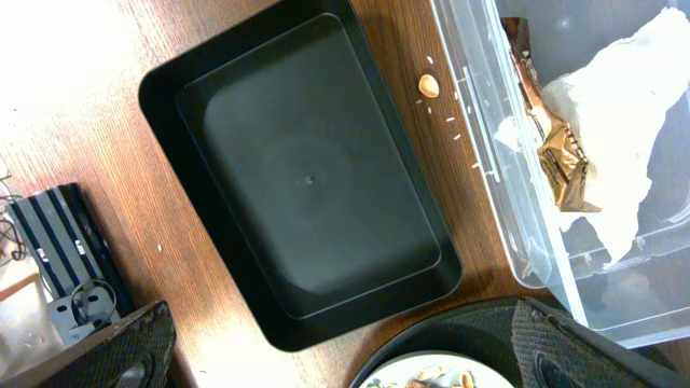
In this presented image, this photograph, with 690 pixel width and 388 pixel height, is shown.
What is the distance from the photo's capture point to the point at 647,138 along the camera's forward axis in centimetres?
27.6

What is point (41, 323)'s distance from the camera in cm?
36.4

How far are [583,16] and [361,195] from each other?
0.774 feet

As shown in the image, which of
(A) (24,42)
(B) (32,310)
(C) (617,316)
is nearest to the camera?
(C) (617,316)

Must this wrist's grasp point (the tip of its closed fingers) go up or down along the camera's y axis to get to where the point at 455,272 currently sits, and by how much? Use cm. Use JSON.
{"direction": "down", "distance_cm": 3.5}

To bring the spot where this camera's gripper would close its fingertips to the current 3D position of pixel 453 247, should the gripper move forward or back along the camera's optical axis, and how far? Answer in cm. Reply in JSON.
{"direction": "forward", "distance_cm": 21.2}

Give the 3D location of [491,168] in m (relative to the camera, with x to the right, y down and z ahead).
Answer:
(0.130, -0.023, 0.312)

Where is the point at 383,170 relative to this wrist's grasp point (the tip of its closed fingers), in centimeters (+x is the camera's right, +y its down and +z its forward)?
(3.5, -5.6, 22.4)

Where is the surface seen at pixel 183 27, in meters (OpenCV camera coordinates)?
(-0.143, -0.148, 0.306)

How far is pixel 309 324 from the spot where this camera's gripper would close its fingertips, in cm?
26.9

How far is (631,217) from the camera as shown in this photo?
283mm

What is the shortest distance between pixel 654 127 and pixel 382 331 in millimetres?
293

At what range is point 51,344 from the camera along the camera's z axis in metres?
0.367

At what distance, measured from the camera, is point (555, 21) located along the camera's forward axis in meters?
0.285

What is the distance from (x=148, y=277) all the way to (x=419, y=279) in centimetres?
27.4

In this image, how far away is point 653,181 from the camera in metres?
0.304

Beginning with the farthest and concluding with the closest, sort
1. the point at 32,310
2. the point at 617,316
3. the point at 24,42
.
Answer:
the point at 32,310 > the point at 24,42 > the point at 617,316

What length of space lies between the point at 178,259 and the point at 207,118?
145mm

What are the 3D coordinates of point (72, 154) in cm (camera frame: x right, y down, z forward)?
(-26.4, -3.9, 33.5)

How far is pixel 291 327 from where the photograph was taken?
0.344 meters

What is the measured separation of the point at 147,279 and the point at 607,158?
434 mm

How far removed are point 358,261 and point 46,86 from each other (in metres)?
0.335

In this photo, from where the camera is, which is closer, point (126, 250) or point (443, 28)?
point (443, 28)

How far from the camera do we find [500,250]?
1.077 ft

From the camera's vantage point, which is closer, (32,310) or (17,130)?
(17,130)

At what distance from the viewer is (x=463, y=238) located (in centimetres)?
32.9
